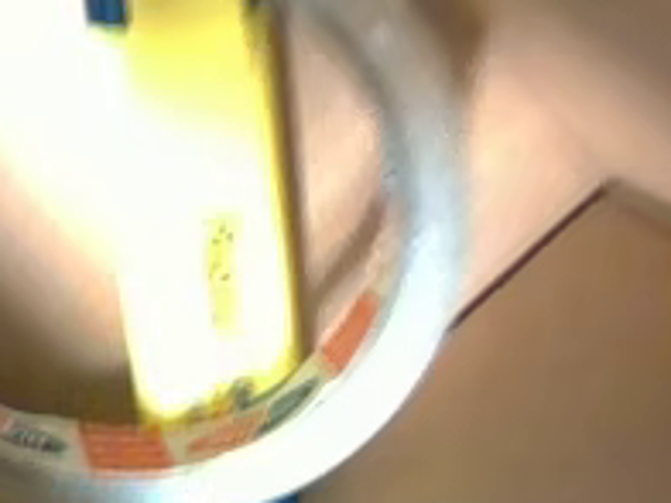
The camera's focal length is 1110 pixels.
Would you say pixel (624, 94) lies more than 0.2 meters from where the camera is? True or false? false
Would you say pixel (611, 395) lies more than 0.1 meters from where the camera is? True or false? true
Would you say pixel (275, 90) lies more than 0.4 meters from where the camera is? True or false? false
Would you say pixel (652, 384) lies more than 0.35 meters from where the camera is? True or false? false
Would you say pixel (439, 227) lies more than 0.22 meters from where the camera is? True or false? false
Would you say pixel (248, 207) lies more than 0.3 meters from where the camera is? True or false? false
